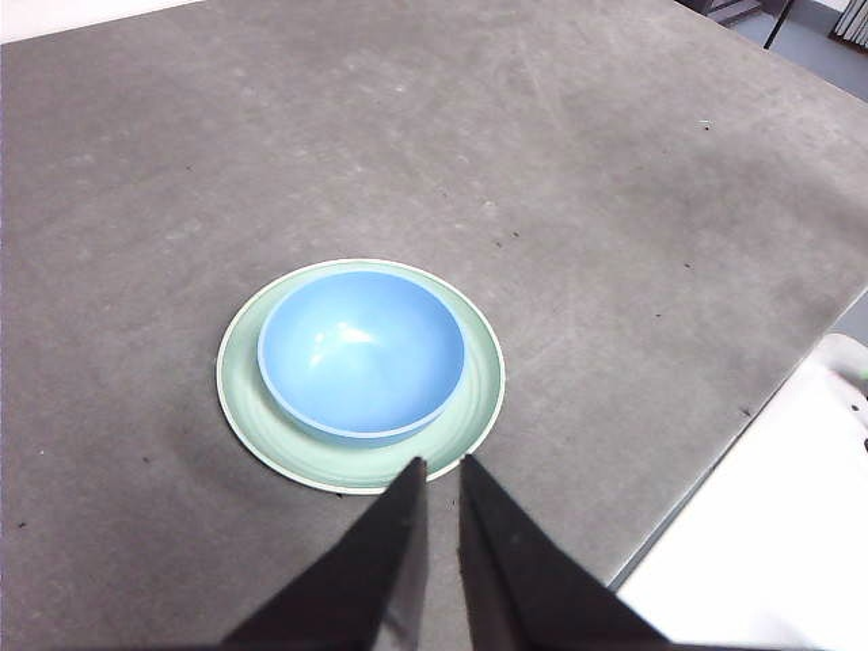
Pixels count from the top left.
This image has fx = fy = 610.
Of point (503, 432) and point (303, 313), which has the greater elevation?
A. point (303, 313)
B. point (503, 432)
A. point (303, 313)
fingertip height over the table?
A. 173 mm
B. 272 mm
B. 272 mm
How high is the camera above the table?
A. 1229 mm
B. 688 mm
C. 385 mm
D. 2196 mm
C. 385 mm
